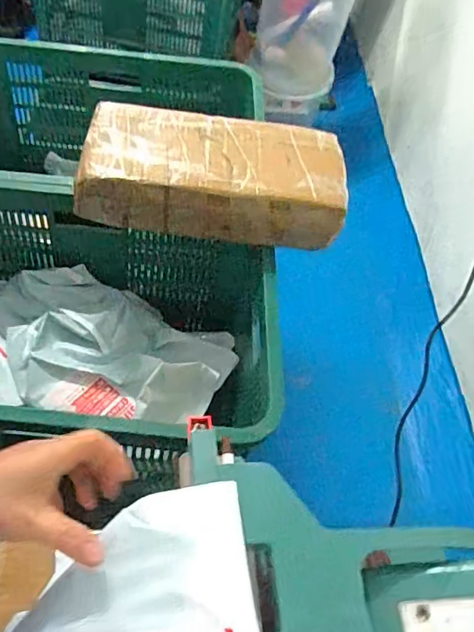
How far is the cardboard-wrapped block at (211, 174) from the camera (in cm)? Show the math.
Opposite edges: (79, 160), (348, 195)
True size ≈ 36.1 cm
Apparent size = √((348 - 79)² + (195 - 160)²) = 271 px
Focal length ≈ 520 px
Depth = focal length · true size / apparent size = 520 · 36.1 / 271 = 69.3 cm
